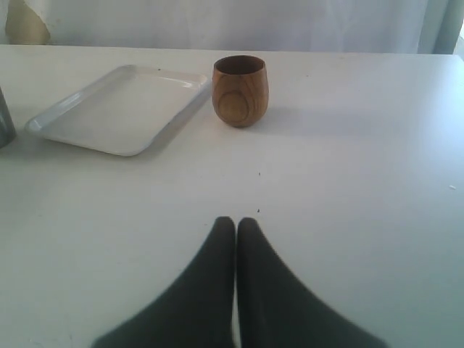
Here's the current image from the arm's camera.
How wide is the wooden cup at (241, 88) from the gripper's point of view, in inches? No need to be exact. 3 inches
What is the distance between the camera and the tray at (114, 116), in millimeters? 523 millimeters
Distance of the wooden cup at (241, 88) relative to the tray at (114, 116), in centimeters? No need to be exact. 20 centimeters
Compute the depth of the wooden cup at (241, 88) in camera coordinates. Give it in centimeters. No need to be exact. 44 centimeters
